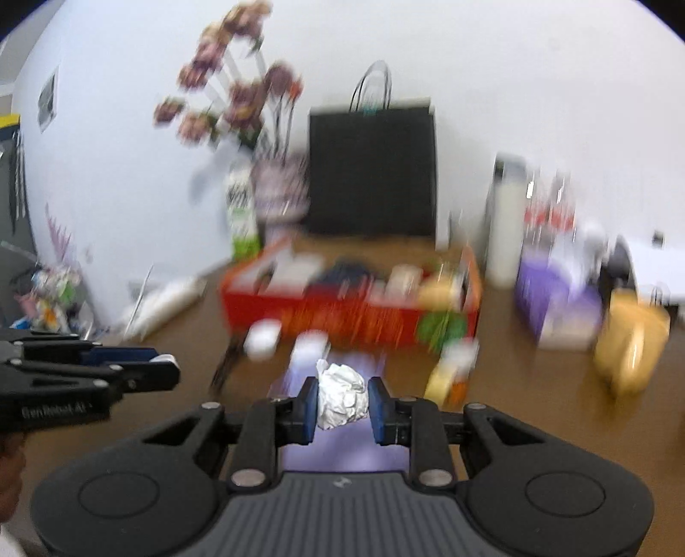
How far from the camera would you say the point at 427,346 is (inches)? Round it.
14 in
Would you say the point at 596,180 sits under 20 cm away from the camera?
nope
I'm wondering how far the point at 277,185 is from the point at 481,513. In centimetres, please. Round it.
67 cm
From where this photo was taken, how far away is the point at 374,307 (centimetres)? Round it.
35 cm
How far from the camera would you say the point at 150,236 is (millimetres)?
1004 mm
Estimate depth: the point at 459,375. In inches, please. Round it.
12 in
